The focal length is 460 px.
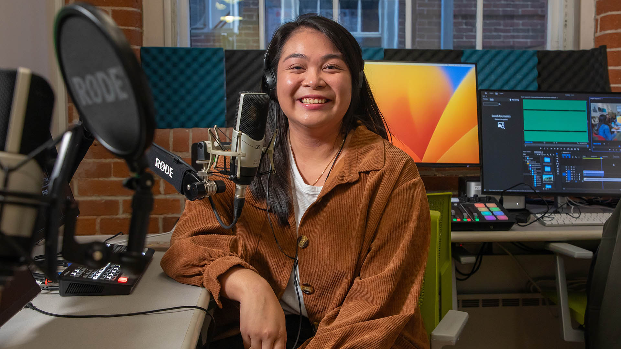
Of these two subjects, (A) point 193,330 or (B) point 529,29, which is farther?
(B) point 529,29

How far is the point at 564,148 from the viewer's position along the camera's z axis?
190 centimetres

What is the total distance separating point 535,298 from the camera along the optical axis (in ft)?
7.25

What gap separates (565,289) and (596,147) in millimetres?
655

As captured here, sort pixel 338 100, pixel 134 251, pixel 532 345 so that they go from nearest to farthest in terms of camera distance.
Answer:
pixel 134 251
pixel 338 100
pixel 532 345

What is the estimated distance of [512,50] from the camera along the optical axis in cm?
214

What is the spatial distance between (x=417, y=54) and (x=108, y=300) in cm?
168

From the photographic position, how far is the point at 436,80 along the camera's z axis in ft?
6.42

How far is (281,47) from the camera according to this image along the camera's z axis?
50.7 inches

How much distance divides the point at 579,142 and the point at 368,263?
4.23 feet

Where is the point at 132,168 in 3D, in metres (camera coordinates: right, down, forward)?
(-0.14, 0.00, 0.36)

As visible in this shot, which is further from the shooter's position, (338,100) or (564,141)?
(564,141)

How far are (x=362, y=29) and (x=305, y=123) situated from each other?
1.23 metres

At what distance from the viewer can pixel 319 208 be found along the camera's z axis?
3.89 ft

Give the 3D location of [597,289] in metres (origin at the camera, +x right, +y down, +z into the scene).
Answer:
(0.87, 0.35, 1.39)

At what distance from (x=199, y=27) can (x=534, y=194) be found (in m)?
1.69

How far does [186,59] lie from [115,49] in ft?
6.01

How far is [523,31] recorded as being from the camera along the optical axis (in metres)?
2.37

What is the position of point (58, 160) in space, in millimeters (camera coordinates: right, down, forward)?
(-221, -12, 401)

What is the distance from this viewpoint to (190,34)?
2.22 m

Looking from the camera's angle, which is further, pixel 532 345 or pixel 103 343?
pixel 532 345

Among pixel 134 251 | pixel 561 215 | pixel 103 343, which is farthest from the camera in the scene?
pixel 561 215

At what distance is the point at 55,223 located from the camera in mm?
376
